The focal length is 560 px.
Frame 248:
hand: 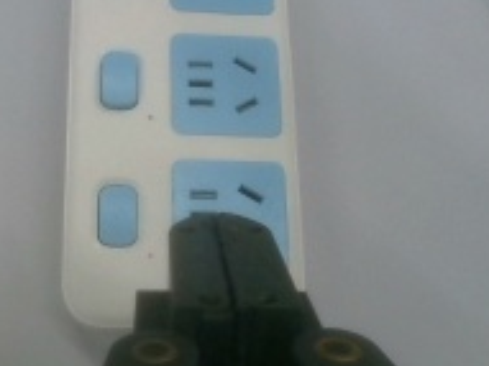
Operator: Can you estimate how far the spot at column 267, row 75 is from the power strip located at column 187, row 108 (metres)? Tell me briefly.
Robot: Best guess: 0.028m.
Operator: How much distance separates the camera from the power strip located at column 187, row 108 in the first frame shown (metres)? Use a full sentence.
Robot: The power strip located at column 187, row 108 in the first frame shown sits about 0.173m away.
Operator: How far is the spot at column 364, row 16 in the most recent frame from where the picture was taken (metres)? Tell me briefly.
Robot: Estimated at 0.233m.
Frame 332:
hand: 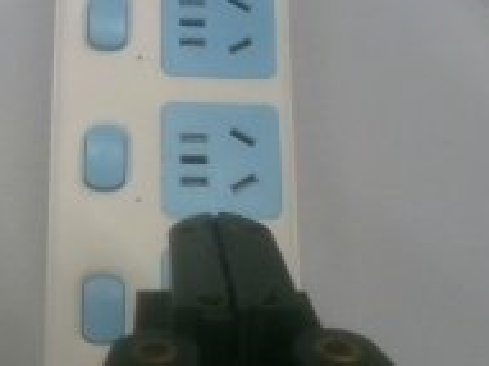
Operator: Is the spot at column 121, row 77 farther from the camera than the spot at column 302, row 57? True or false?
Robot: false
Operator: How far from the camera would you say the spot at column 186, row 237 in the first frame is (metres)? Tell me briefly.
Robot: Estimated at 0.111m.
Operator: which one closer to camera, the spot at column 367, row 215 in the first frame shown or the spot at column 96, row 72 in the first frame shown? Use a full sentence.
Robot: That's the spot at column 96, row 72 in the first frame shown.
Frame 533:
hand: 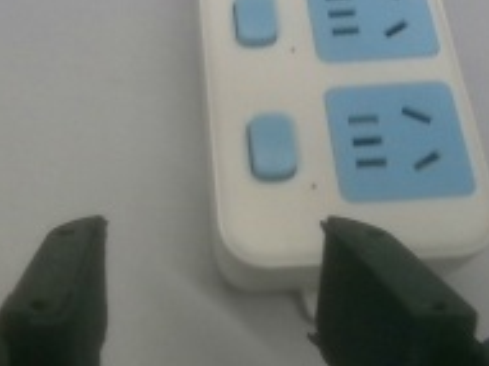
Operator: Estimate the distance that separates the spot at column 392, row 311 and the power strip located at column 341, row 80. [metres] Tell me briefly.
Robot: It comes to 0.096m.
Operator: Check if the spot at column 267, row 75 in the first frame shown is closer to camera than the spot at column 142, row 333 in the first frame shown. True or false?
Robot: false
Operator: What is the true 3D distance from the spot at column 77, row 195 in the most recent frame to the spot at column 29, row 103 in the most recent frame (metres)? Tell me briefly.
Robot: Estimated: 0.040m.
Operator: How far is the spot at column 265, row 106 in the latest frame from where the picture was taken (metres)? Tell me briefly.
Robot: Approximately 0.157m.
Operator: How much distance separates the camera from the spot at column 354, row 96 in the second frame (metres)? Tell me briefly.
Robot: Roughly 0.210m from the viewpoint.
